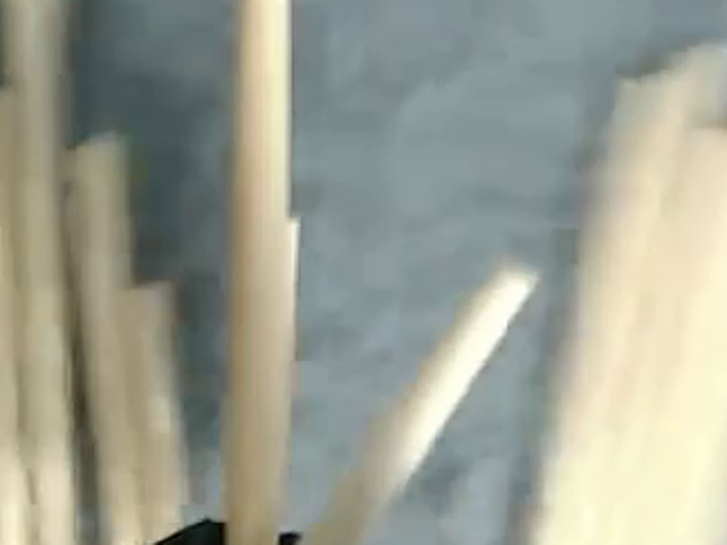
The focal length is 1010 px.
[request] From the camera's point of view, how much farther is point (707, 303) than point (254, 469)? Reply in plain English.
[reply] 2.6 cm farther.
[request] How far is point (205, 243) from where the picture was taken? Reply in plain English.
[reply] The depth is 14.1 cm.
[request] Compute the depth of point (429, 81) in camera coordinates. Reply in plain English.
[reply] Estimated at 14.4 cm.
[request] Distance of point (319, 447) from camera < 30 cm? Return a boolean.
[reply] True
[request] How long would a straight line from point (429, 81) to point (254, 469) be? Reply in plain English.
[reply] Straight line: 6.0 cm.
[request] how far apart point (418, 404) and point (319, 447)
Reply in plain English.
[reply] Roughly 1.6 cm in a straight line.
